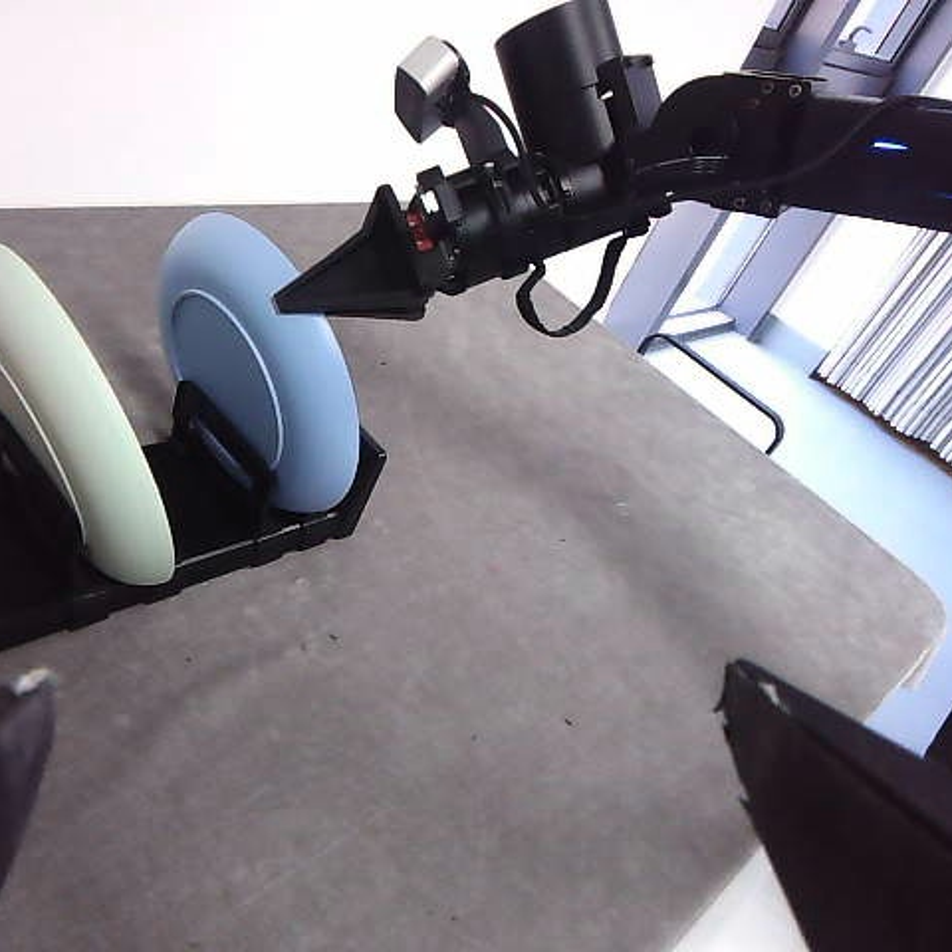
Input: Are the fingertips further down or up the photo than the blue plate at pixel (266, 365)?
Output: Down
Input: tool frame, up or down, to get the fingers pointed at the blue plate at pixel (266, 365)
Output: Down
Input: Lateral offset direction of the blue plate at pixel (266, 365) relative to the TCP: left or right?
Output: Left
